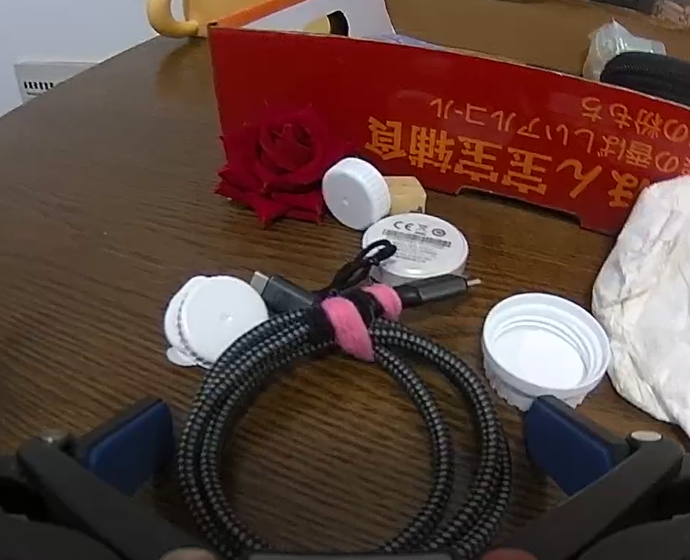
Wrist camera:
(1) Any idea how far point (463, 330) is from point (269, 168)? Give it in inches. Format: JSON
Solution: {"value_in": 4.2}
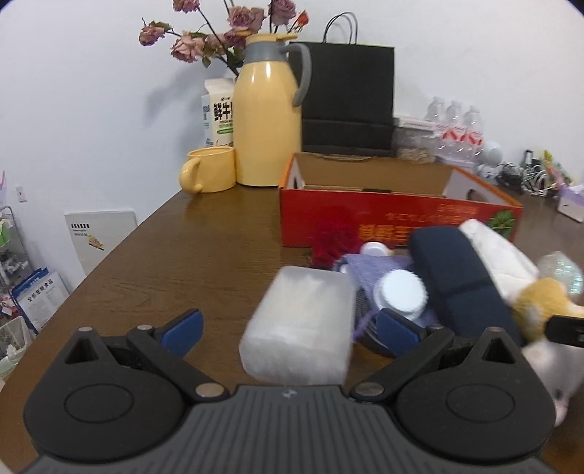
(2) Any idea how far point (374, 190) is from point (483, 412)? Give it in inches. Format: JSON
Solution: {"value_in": 19.6}
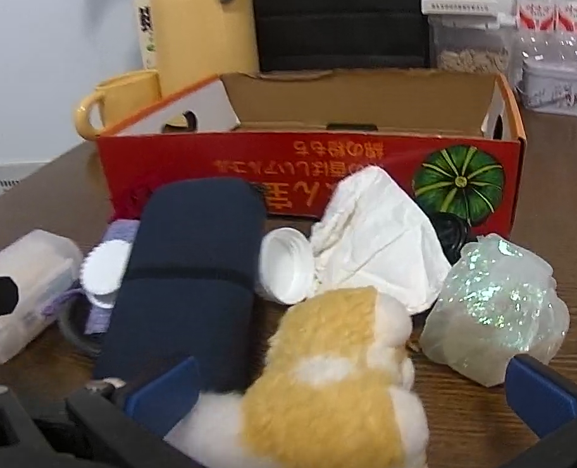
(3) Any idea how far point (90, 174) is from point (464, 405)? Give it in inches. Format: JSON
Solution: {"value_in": 18.6}
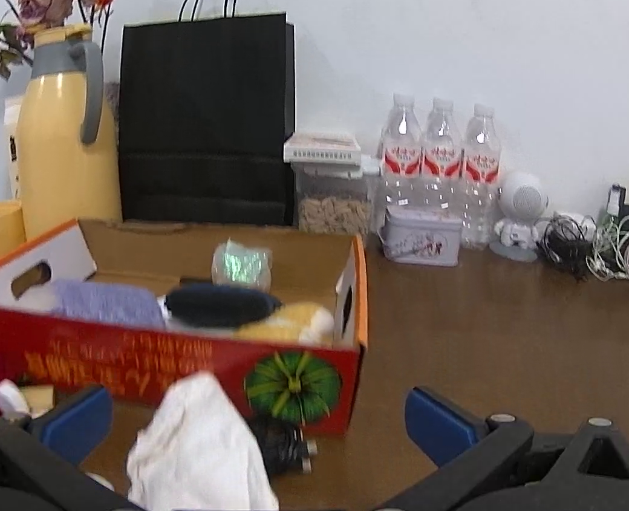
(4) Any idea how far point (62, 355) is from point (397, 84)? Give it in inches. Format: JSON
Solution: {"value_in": 23.8}
